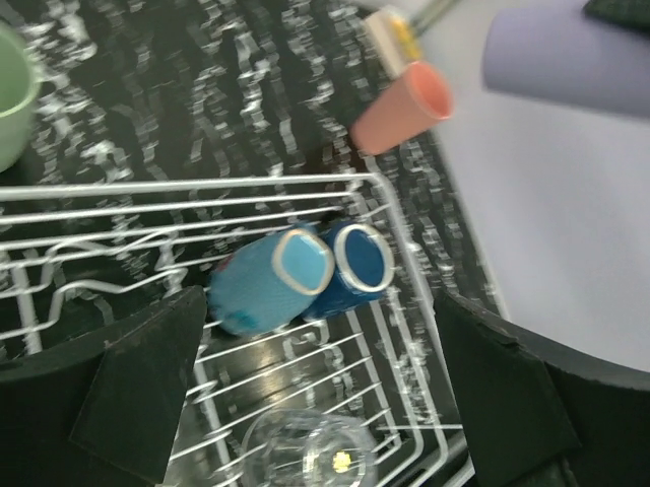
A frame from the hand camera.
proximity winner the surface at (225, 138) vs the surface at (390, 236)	surface at (225, 138)
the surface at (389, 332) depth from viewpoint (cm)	52
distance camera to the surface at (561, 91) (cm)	29
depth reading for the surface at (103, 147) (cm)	37
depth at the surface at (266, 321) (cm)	34
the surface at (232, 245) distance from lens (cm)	42
